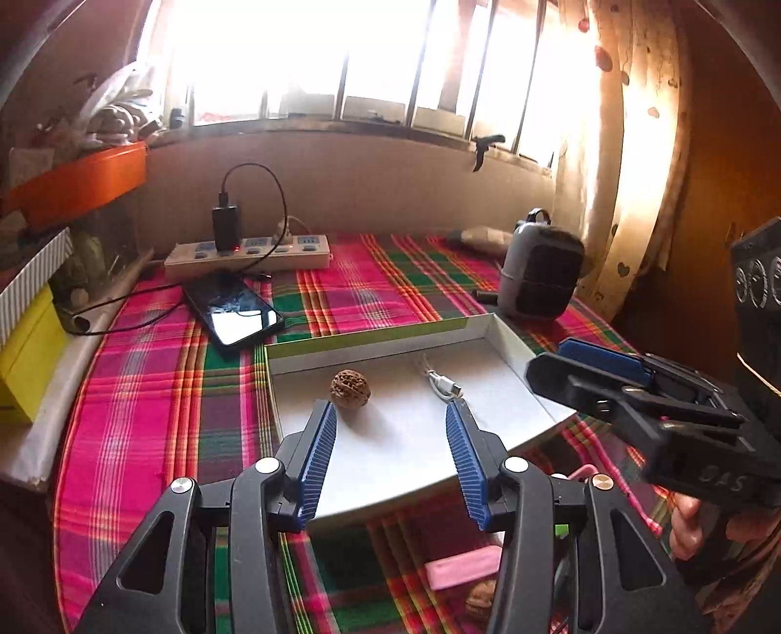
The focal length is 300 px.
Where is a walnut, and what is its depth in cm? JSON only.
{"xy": [351, 392], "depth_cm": 22.4}
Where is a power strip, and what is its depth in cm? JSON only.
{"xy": [199, 258], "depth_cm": 35.8}
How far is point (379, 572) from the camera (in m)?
0.139
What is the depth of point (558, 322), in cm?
41.0
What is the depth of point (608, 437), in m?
0.241
